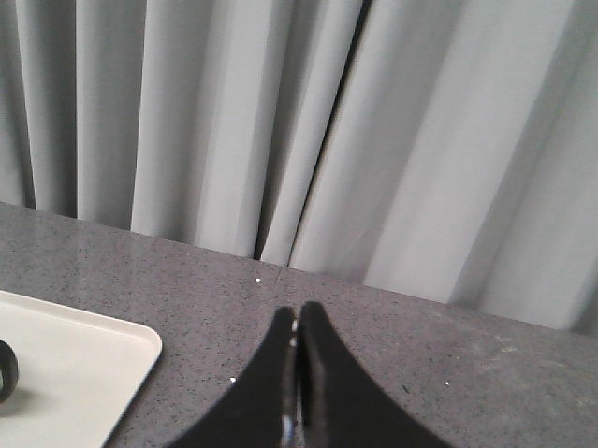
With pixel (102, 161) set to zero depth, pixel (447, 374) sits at -14.1 cm.
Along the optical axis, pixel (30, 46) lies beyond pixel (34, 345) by 14.4 cm.
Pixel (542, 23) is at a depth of 51.0 cm.
